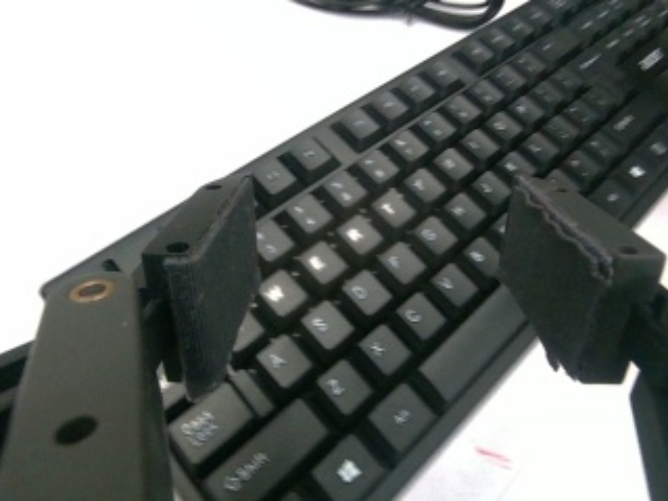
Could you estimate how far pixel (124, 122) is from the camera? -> Depth: 213 millimetres.
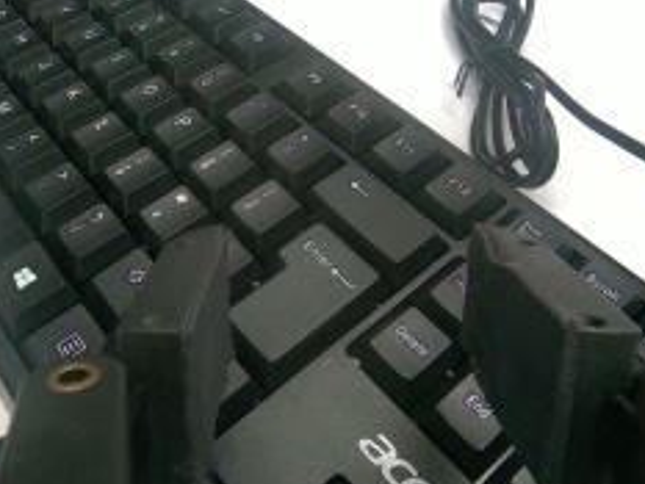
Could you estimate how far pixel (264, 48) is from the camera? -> Depth: 190 millimetres.
